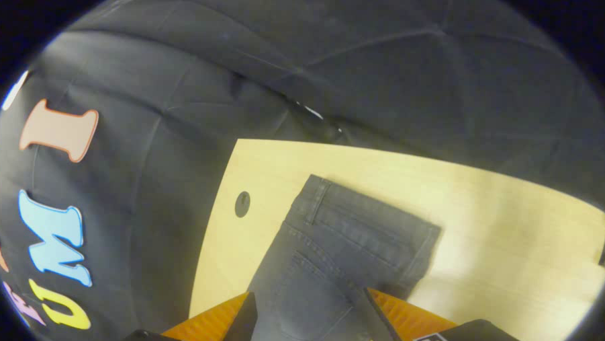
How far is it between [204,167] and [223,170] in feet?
0.202

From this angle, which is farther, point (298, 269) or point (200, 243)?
point (200, 243)

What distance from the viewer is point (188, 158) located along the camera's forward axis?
56.0cm

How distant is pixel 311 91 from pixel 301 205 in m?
0.366

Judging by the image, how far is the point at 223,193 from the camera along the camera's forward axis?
461mm

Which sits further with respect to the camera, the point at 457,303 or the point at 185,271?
the point at 185,271

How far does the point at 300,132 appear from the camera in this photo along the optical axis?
70.0 centimetres

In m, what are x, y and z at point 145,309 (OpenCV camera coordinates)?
(-0.596, 0.540, 0.466)

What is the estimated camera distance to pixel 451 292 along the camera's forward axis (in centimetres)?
12.4

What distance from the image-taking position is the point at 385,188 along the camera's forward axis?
21.1 centimetres

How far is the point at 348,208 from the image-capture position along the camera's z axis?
0.734 feet

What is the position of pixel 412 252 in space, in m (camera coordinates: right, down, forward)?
(0.097, 0.077, 0.156)

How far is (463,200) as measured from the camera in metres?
0.151

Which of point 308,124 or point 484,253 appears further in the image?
point 308,124

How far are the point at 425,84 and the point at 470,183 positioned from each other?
31.5 centimetres

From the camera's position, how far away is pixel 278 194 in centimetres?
32.9

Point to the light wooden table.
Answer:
(497,225)

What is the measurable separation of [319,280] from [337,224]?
0.247ft
